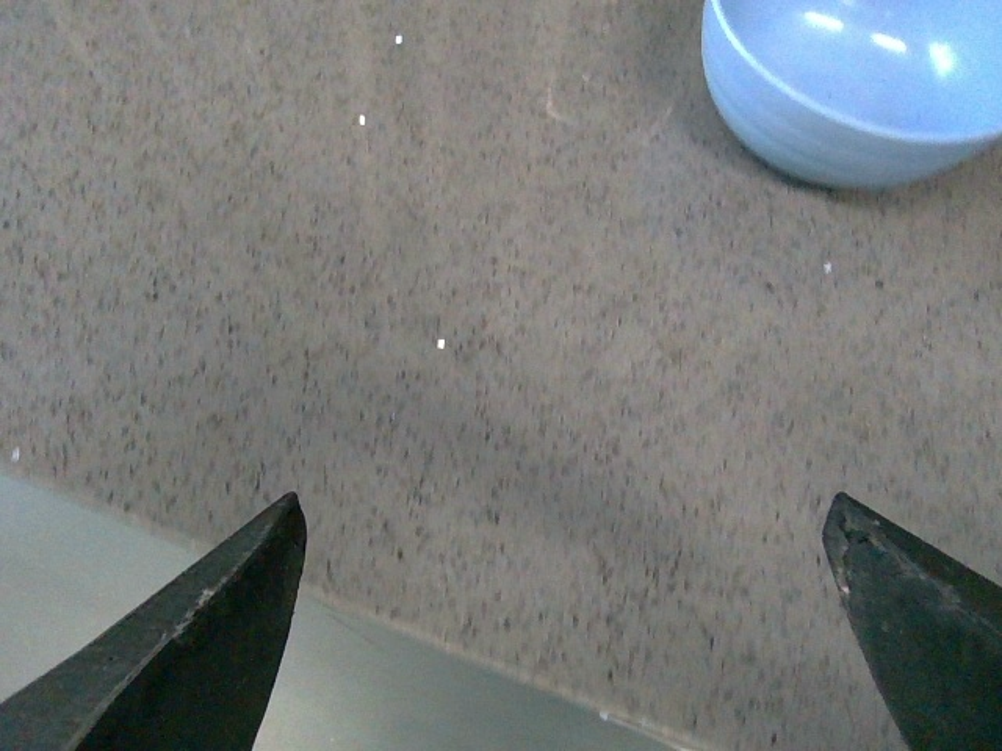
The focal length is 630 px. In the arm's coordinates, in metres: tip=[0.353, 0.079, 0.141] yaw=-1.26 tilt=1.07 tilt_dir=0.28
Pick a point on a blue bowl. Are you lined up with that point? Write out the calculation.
Blue bowl: pixel (850, 93)
Spot straight below the gripper: (506, 630)
Gap right in the image ≈ 0.162 m
Gap up in the image ≈ 0.240 m
Image right, in the arm's axes = (cos(yaw), sin(yaw)) = (cos(-1.26), sin(-1.26)) = (0.306, -0.952)
Image up, in the arm's axes = (-sin(yaw), cos(yaw)) = (0.952, 0.306)
Move = gap right · image right + gap up · image up = 0.162 · (0.306, -0.952) + 0.240 · (0.952, 0.306) = (0.278, -0.081) m
Target = tip + move = (0.353, 0.079) + (0.278, -0.081) = (0.631, -0.002) m
Length of the move = √(0.278² + (-0.081)²) = 0.290 m
Lined up (within 0.02 m)? 0.290 ≥ 0.02, so no
